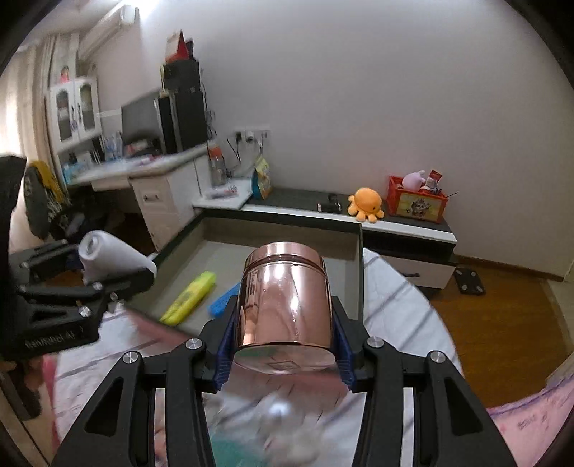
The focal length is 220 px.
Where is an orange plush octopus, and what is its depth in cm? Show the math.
Location: (365, 204)
Opposite edges: (365, 187), (365, 221)
Apparent size = 221 − 187 = 34 px
Actual size ≈ 16.9 cm
Depth = focal length × actual size / apparent size = 220 × 16.9 / 34 = 109.4 cm
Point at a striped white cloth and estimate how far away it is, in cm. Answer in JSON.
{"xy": [394, 294], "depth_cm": 27.9}
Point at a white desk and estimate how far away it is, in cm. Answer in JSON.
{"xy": [157, 187], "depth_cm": 98.8}
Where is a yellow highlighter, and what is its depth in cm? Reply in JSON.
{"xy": [189, 296], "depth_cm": 26.8}
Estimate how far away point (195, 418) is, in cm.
4.2
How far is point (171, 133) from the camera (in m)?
1.006
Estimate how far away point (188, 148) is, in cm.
111.0
